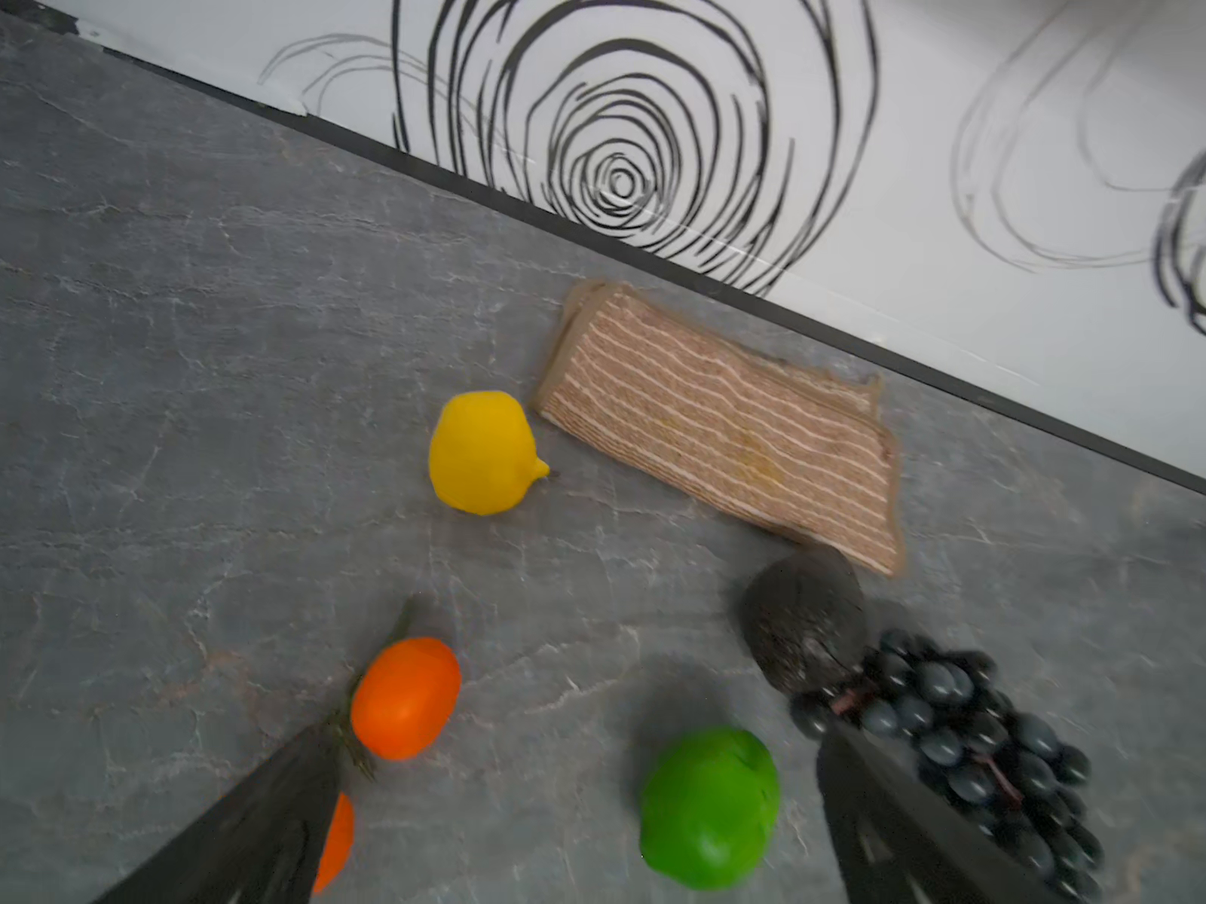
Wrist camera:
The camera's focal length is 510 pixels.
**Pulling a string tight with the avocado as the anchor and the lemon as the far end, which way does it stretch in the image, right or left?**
left

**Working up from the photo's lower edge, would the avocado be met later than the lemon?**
no

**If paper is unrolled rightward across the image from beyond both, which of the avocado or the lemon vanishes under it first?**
the lemon

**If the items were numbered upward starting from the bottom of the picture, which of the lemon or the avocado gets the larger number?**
the lemon

